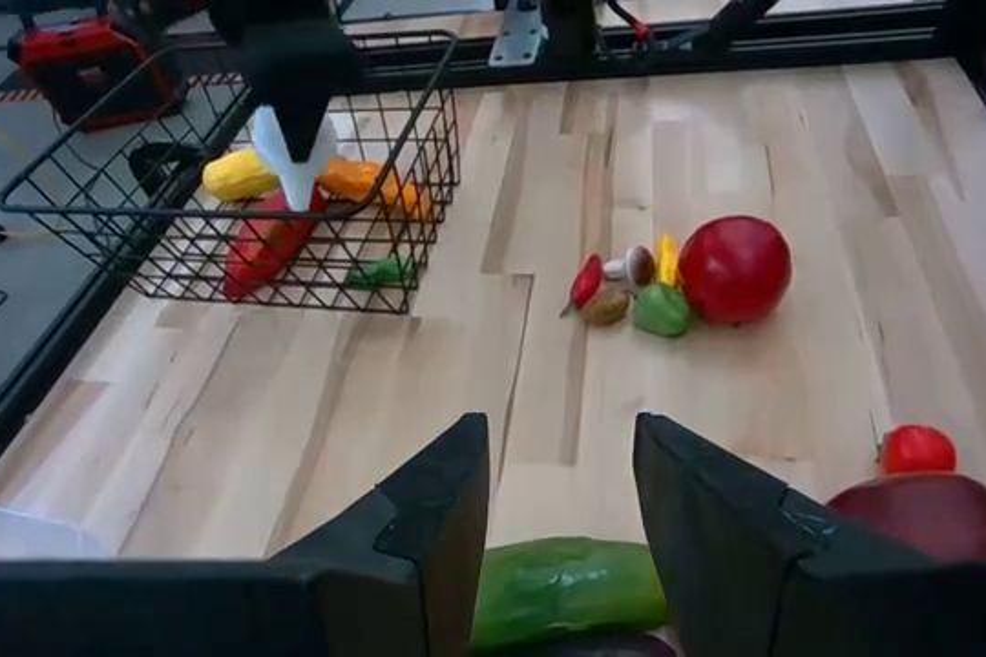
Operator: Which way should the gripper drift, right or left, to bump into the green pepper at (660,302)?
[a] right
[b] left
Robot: a
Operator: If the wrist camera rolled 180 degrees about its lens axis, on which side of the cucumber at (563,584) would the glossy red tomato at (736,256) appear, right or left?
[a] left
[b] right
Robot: a
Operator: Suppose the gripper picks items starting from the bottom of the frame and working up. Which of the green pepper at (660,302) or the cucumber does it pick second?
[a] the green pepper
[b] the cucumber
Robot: a
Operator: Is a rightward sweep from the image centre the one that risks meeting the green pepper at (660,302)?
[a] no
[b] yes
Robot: b
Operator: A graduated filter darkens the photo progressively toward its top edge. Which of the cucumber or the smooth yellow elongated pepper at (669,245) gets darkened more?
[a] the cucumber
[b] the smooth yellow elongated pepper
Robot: b
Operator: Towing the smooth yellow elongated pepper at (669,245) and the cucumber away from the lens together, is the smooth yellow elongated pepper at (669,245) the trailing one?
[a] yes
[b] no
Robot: b
